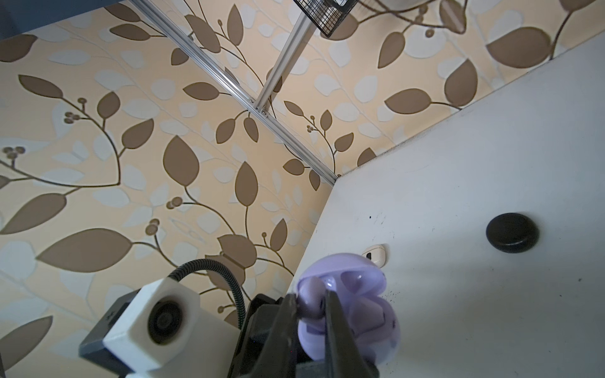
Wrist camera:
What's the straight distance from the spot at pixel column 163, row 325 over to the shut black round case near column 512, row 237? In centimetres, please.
35.0
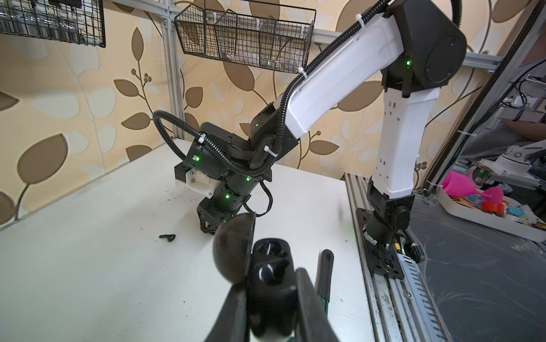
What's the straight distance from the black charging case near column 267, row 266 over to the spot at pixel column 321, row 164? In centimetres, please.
72.2
